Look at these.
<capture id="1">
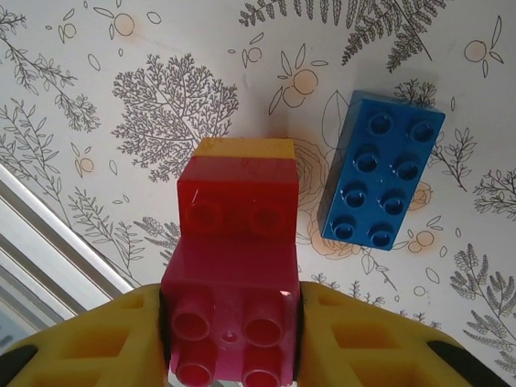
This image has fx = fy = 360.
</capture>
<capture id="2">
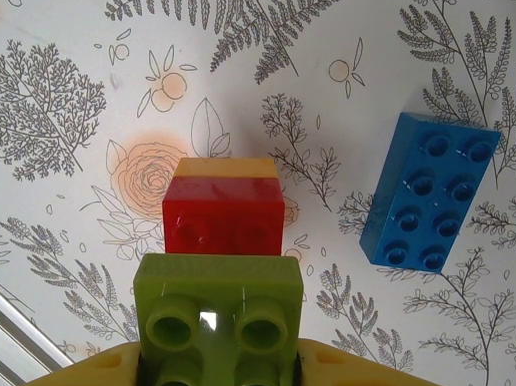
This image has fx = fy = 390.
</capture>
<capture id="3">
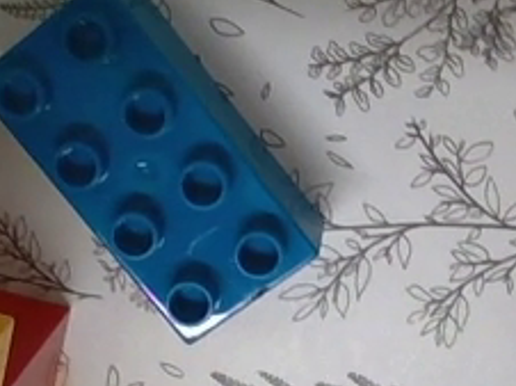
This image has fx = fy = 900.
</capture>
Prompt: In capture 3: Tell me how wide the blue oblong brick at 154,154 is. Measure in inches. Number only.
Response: 1.3

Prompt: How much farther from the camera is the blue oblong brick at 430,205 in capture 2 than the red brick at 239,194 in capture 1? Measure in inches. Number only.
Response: 2.4

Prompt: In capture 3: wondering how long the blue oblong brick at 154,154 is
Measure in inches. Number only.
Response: 2.5

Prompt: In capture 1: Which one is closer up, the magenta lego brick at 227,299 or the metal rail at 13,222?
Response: magenta lego brick

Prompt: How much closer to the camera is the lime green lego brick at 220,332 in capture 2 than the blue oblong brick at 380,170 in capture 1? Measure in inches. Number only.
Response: 2.6

